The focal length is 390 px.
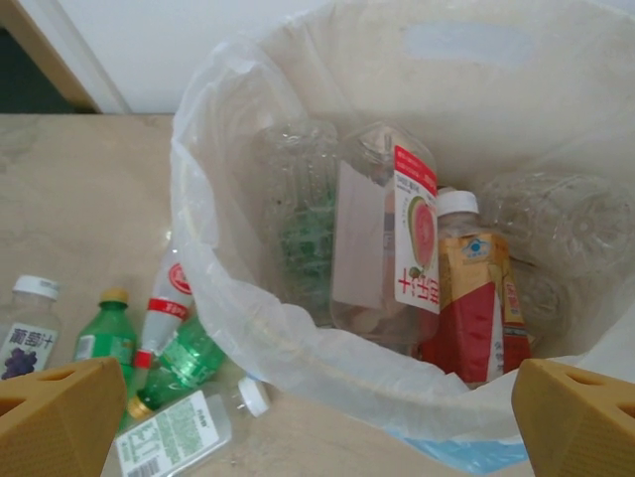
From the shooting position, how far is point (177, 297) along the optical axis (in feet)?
1.476

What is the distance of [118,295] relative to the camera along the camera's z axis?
458 mm

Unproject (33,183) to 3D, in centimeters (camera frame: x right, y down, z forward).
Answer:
(-46.1, -8.6, 63.3)

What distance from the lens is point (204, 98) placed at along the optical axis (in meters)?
0.212

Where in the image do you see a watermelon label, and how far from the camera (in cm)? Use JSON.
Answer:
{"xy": [418, 234], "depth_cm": 22.8}

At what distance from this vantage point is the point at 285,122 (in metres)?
0.279

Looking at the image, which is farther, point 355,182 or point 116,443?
point 116,443

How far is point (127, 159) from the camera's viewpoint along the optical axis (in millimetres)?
632

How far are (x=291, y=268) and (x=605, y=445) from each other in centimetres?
21.5

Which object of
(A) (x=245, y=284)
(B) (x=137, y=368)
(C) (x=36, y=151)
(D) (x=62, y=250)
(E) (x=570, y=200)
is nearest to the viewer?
(A) (x=245, y=284)

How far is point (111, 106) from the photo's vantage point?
2.354ft

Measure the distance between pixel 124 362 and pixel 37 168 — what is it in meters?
0.427

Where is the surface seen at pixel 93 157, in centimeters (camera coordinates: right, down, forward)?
(-36.8, -13.0, 64.5)

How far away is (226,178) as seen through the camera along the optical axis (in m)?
0.239

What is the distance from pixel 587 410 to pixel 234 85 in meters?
0.225

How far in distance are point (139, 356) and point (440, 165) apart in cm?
37.8

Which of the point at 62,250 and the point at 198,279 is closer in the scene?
the point at 198,279

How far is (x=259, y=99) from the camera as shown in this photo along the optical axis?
256 mm
